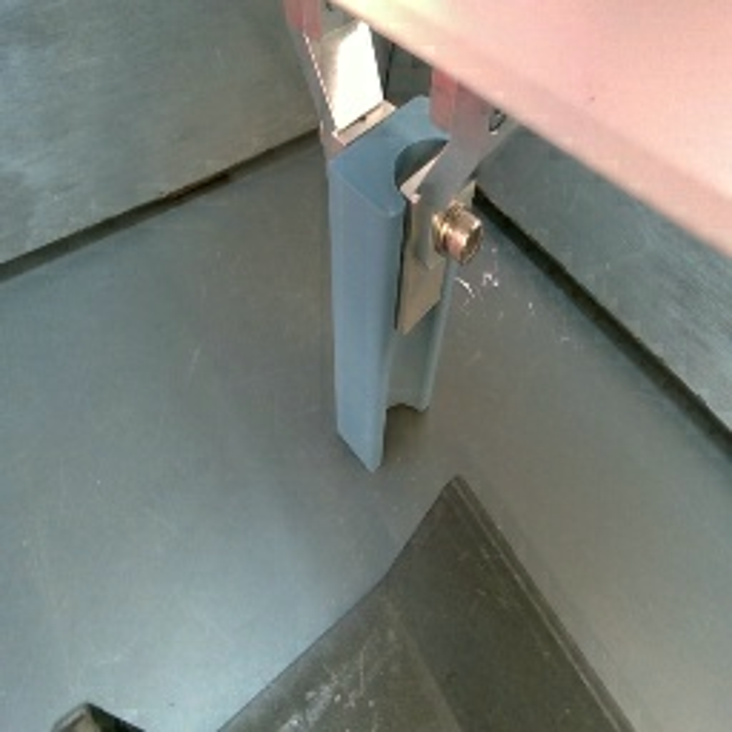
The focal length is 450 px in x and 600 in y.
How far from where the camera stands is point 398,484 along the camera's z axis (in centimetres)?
18.4

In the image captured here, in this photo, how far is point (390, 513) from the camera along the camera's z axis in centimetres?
17.8

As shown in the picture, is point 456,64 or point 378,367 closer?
point 456,64

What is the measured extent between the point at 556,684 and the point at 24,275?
0.280 meters

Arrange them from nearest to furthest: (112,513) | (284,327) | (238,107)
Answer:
(112,513) < (284,327) < (238,107)

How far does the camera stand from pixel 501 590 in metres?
0.132

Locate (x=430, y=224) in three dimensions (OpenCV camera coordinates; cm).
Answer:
(1.9, -2.8, 11.5)

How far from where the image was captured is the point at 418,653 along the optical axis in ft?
0.483

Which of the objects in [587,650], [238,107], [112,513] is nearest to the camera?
[587,650]

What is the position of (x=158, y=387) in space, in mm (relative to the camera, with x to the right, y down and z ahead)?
(-91, 6, 205)

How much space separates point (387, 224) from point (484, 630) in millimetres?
94

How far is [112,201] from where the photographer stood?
248 mm

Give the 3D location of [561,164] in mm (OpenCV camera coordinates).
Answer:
(109, -82, 237)

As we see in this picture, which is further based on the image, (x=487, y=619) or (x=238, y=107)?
(x=238, y=107)

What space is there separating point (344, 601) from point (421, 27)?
138 millimetres

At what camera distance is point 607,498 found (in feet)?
0.597

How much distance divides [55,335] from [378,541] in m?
0.175

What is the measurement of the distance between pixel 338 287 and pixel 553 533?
0.364ft

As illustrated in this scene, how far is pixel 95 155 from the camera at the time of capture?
243 millimetres

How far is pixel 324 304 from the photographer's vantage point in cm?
23.1

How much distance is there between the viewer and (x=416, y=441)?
19.3 cm

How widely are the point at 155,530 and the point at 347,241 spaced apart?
4.51 inches

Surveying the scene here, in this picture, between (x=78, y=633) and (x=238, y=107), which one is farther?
(x=238, y=107)
